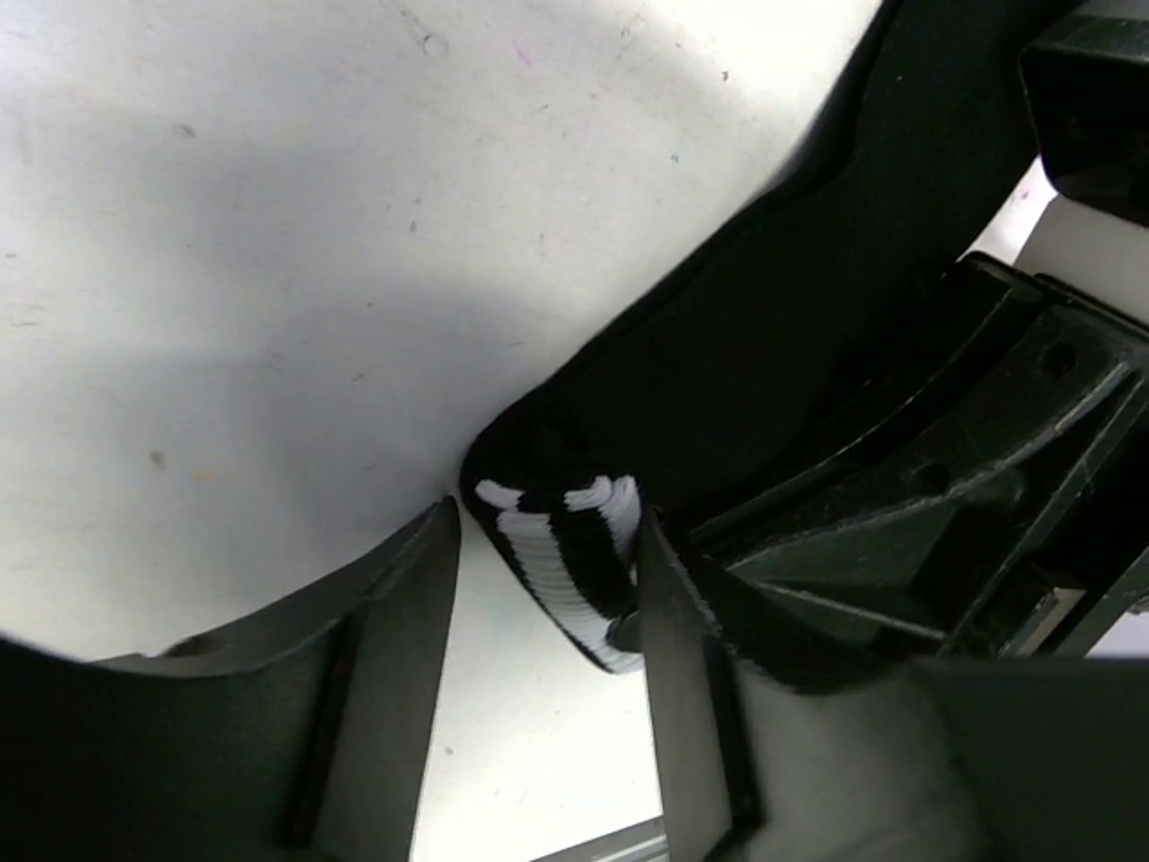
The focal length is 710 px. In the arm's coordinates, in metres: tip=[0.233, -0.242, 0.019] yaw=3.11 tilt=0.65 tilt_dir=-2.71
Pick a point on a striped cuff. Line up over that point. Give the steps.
Striped cuff: pixel (566, 557)
Where the gripper would land: (543, 519)
Error right in the picture ~ 0.001 m
Error up in the picture ~ -0.006 m
Picture right, in the arm's axes = (cos(yaw), sin(yaw)) = (cos(3.11), sin(3.11)) = (-1.000, 0.032)
Picture up, in the arm's axes = (-sin(yaw), cos(yaw)) = (-0.032, -1.000)
Move = error right * picture right + error up * picture up = 0.001 * (-1.000, 0.032) + (-0.006) * (-0.032, -1.000) = (-0.001, 0.006) m
New position = tip + move = (0.233, -0.242) + (-0.001, 0.006) = (0.232, -0.236) m
Length of the move = sqrt((-0.001)**2 + 0.006**2) = 0.006 m
Lined up before moving (within 0.02 m)? 0.006 < 0.02, so yes
